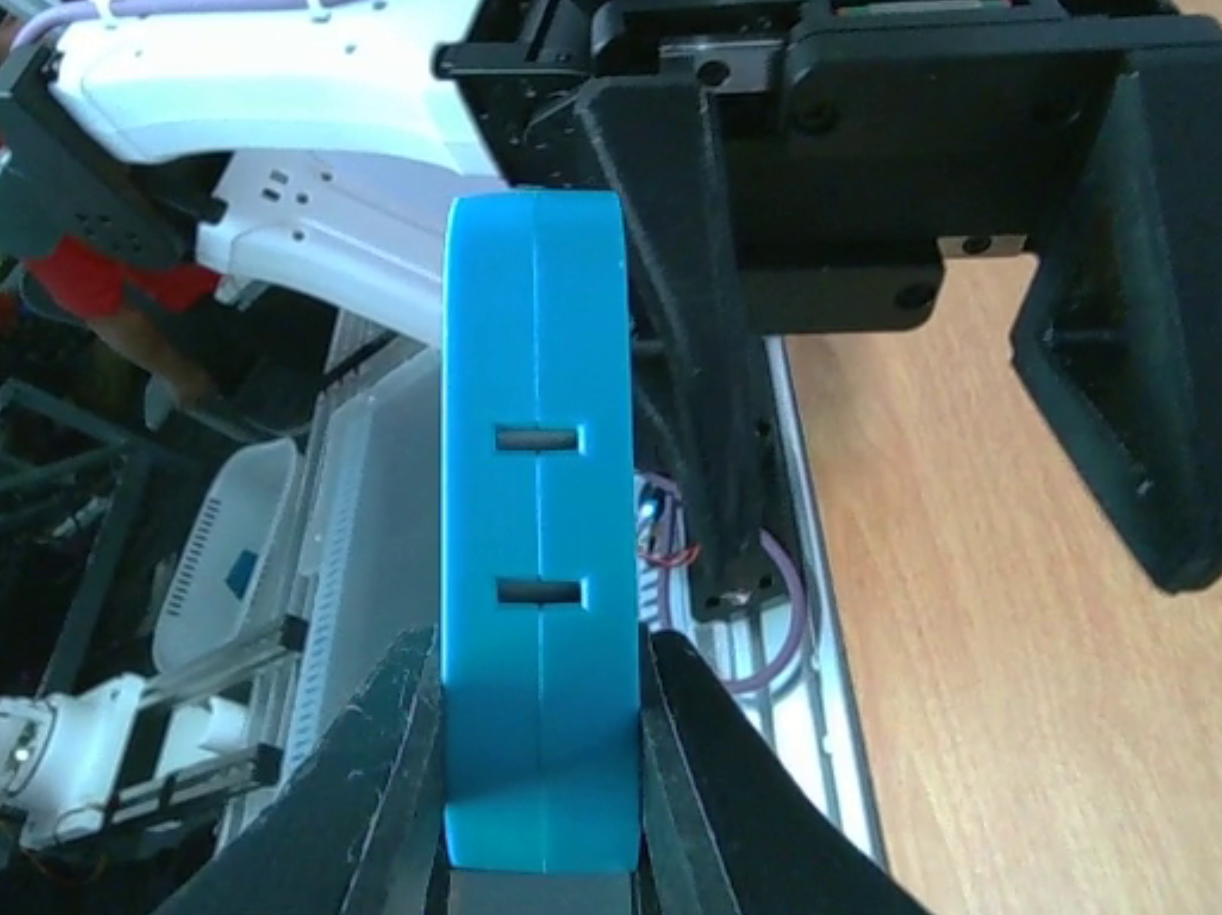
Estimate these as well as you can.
Give me the width of the blue plug at (537, 565), please. Use cm. Answer: 1.6
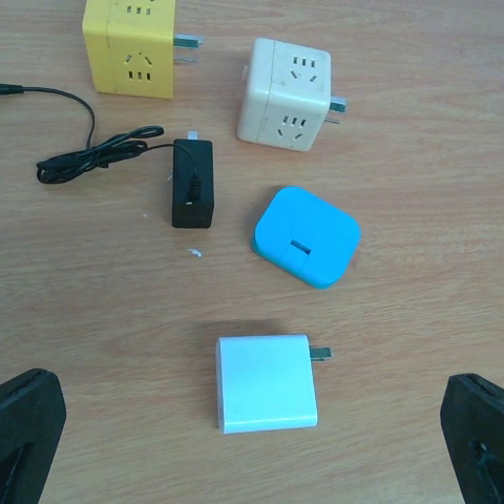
Give me the width of the blue adapter at (306, 235), please. Use cm. Answer: 6.5
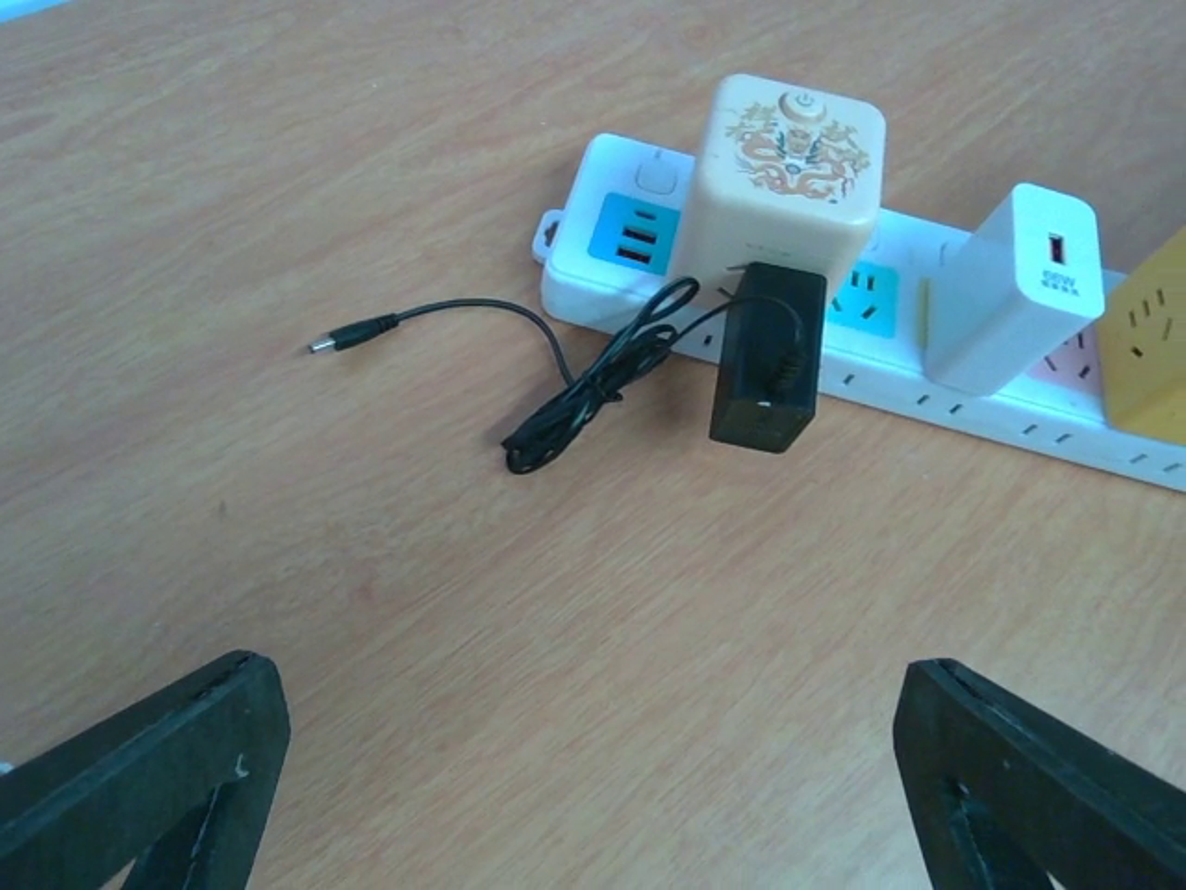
Give me the width of the small black adapter at (768, 355), please. Use cm. Answer: 2.9
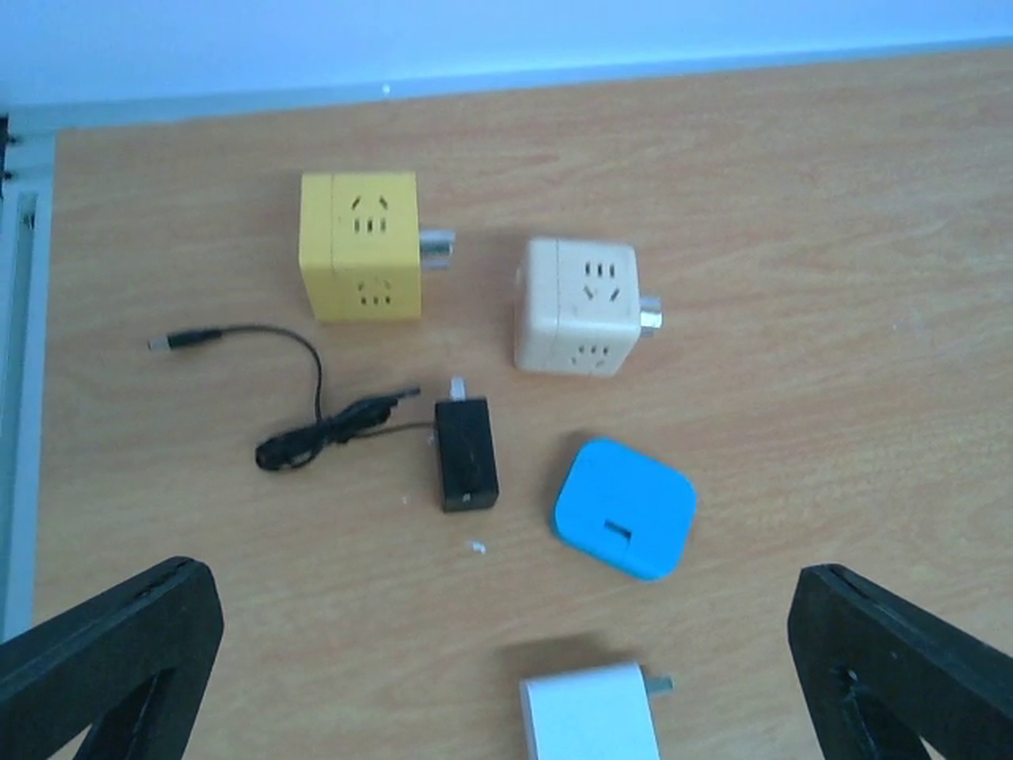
Give me the width of the beige cube adapter at (578, 306), please. Use cm. Answer: 6.0
